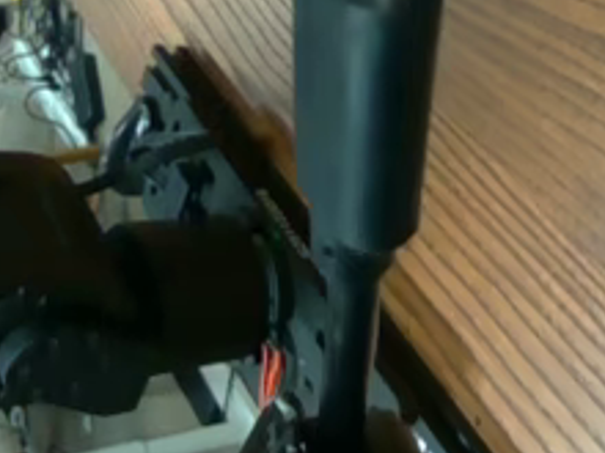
[request] Farther one, the surface at column 210, row 171 or the black connector at column 364, row 50?
A: the black connector at column 364, row 50
B: the surface at column 210, row 171
[reply] B
[request] What's the z-distance of the surface at column 400, row 185 from the camera?
A: 14 cm
B: 25 cm
C: 8 cm
D: 5 cm
[reply] C
[request] I'd like the distance from the camera to the surface at column 248, row 201.
A: 111 cm
B: 66 cm
C: 40 cm
D: 24 cm
[reply] C
[request] Say the depth of the surface at column 86, row 204.
A: 51 cm
B: 34 cm
C: 15 cm
D: 22 cm
[reply] B
